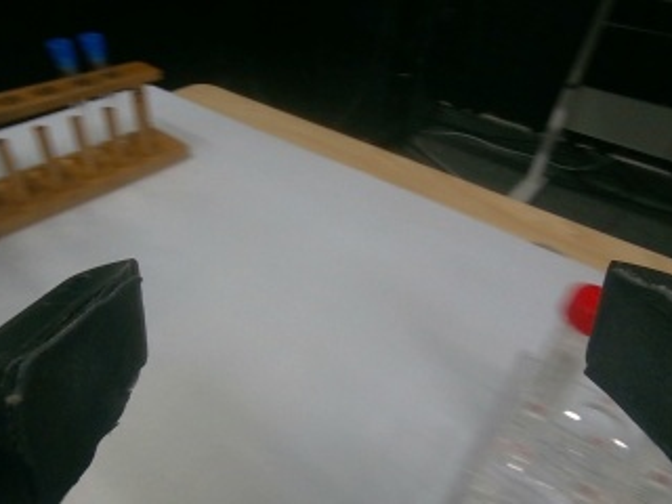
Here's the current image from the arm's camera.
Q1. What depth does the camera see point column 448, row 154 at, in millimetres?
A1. Approximately 1871 millimetres.

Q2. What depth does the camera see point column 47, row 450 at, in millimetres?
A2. Approximately 60 millimetres.

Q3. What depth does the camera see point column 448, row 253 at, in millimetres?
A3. Approximately 393 millimetres.

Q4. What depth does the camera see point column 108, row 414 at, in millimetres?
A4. Approximately 74 millimetres.

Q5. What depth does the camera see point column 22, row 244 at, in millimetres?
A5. Approximately 352 millimetres.

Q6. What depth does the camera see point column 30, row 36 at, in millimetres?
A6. Approximately 923 millimetres.

